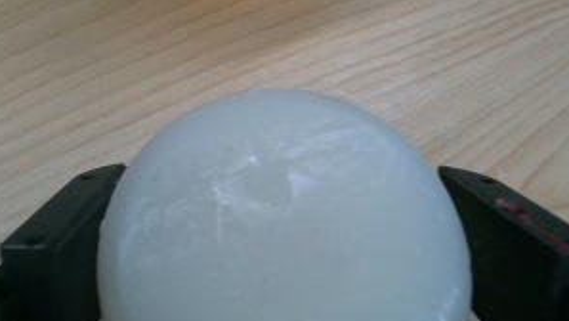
<question>The white ball at <285, 253> to the spot at <20, 31>, how far? Give it in cm. Roughly is fine.</question>
<answer>approx. 12 centimetres</answer>
<question>Need depth of the white ball at <285, 253> from the camera. Give it in cm. Roughly is fine.</question>
<answer>approx. 7 centimetres</answer>
<question>The spot at <470, 14> and the spot at <226, 172>: distance? Give it in cm. Roughly is fine.</question>
<answer>approx. 12 centimetres</answer>
